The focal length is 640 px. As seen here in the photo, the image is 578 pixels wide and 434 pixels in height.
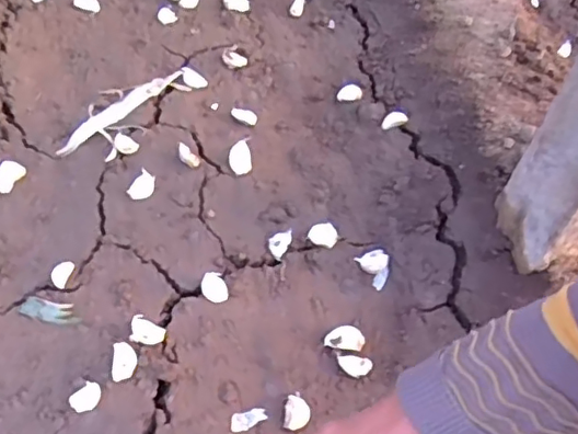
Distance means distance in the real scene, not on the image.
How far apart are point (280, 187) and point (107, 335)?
0.897 feet

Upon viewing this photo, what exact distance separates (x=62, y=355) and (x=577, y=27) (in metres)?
0.890

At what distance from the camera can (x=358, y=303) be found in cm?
70.4

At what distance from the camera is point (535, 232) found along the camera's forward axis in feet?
2.096

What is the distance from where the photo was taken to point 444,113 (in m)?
0.812

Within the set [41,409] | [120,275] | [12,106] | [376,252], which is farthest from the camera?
[12,106]

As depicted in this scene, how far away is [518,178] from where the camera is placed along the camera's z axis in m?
0.659

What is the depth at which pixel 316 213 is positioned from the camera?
763mm

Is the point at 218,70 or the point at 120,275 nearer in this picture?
the point at 120,275

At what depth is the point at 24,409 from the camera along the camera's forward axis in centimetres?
59.1

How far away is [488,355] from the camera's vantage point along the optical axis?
1.345 ft

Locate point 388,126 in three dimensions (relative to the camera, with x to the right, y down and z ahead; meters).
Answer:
(0.126, -0.116, 0.841)

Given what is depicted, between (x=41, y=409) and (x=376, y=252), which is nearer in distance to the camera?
(x=41, y=409)

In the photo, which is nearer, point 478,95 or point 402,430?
point 402,430

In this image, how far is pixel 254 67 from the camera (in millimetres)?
902

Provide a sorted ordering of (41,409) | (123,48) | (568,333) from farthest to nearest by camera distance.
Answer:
(123,48) > (41,409) > (568,333)

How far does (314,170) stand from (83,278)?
1.039 feet

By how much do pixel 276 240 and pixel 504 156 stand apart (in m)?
0.277

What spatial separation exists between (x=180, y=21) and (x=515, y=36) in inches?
18.68

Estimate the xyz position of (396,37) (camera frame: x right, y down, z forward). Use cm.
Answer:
(14.9, -24.9, 91.9)

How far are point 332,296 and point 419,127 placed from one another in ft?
0.862

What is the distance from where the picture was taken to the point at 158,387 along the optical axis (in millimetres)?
608

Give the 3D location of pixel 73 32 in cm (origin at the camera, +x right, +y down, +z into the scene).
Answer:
(-31.6, -27.0, 93.0)
